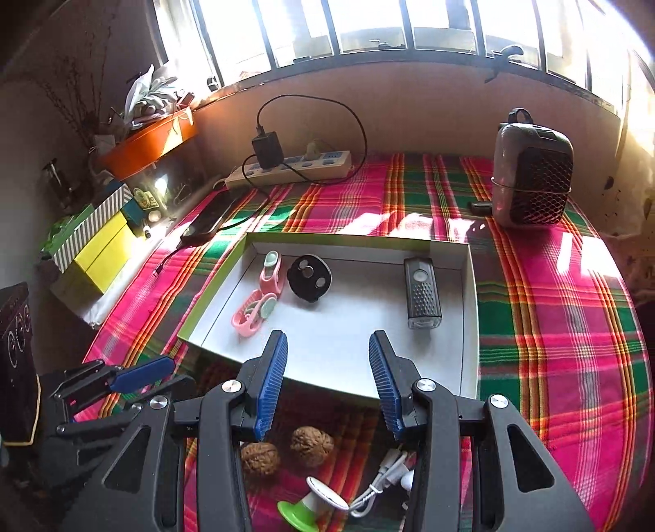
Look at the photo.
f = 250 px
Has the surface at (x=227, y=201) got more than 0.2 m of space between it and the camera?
yes
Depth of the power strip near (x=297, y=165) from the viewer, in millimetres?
435 mm, roughly.
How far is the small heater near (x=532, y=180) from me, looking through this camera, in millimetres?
Roughly 192 mm.
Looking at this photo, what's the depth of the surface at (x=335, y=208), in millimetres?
I'd estimate 345 mm.
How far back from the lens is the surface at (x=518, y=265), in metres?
0.216 m, roughly.
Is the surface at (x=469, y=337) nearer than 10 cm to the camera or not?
no
